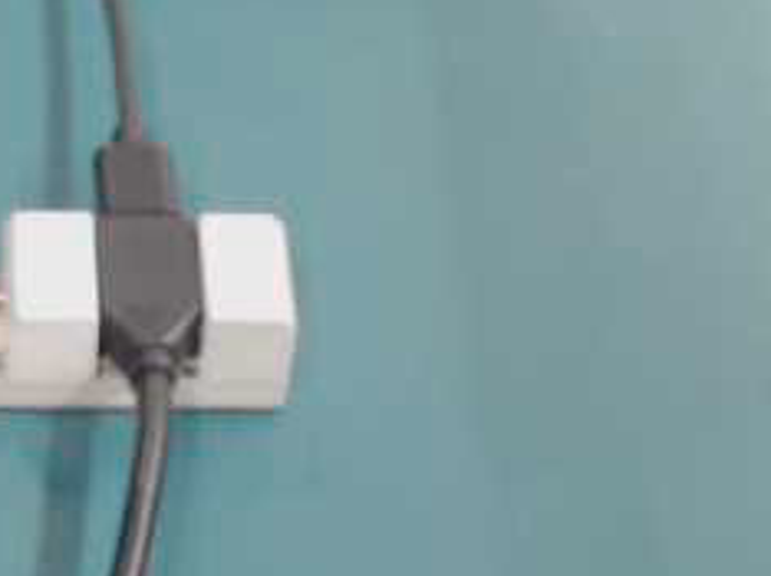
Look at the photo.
**Can you estimate how long the white block at <54, 278> is (m)?**
around 0.028m

**Let's figure out how wide the white block at <54, 278> is. Use m.**
around 0.014m

**Give me the range from the camera to the white block at <54, 278>. Use m.**
around 0.323m

